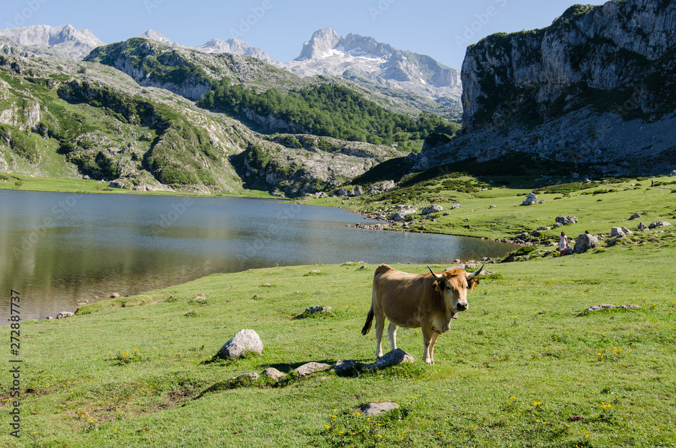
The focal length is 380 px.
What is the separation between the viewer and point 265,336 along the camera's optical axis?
837 inches

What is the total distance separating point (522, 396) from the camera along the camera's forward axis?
10.7 meters

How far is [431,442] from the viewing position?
9141 mm

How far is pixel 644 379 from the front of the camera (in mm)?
11062

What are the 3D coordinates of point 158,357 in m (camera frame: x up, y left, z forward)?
(-6.57, 8.83, 18.84)

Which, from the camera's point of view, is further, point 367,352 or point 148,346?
point 148,346

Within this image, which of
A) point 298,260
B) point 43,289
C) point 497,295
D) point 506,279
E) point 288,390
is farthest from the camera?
point 298,260

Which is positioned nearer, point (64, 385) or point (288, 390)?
point (288, 390)

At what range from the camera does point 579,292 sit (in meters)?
23.8

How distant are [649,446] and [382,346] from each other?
10.1 meters

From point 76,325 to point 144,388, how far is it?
663 inches

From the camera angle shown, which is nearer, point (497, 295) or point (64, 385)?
point (64, 385)

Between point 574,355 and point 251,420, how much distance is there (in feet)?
38.4

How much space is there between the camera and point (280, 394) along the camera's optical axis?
42.4ft

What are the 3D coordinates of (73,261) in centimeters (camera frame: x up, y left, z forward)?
(-572, 4033, 5834)

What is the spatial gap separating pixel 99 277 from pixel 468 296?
4756cm

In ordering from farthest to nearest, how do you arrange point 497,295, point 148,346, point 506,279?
point 506,279
point 497,295
point 148,346

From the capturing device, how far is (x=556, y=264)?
38.1 meters

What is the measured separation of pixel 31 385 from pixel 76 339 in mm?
8062

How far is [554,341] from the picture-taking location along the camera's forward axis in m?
15.9

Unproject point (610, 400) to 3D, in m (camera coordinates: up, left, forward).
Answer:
(-4.59, -7.09, 9.98)

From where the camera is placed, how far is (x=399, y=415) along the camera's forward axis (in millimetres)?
10367

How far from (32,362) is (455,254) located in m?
68.0
